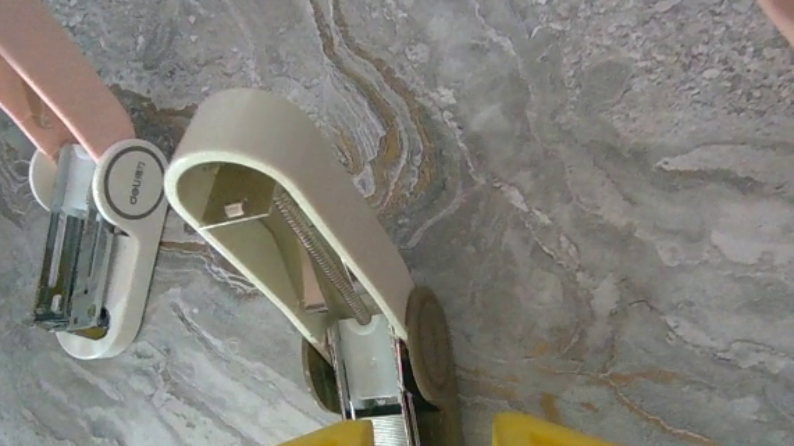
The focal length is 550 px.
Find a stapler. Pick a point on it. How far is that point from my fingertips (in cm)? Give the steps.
Where the fingertips would meet: pixel (433, 442), depth: about 9.3 cm
Stapler: pixel (96, 177), depth: about 14.3 cm
Ahead = object depth - fingertip depth = 14.3 - 9.3 = 5.0 cm
Right of the fingertips: about -8.9 cm
Down from the fingertips: about -5.1 cm
Distance = sqrt(ahead^2 + right^2 + down^2) = sqrt(5.0^2 + (-8.9)^2 + (-5.1)^2) = 11.4 cm
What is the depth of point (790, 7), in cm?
12.0
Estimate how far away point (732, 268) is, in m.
0.118
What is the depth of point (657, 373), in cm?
11.9
